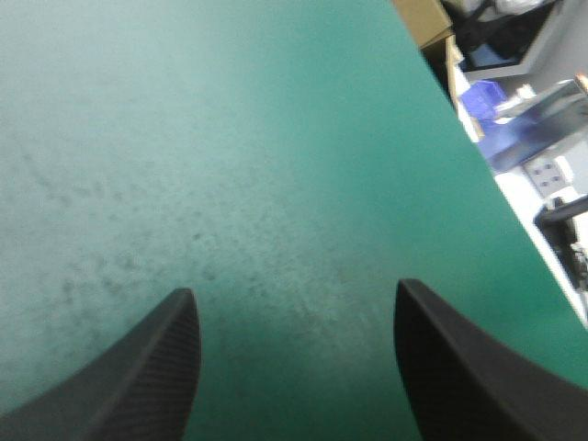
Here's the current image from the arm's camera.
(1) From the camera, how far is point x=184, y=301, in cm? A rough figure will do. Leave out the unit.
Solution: 11
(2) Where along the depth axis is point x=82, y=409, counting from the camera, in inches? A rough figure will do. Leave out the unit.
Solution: 3
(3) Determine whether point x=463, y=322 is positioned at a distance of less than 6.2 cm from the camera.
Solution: No
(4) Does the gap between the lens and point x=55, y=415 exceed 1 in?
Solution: Yes
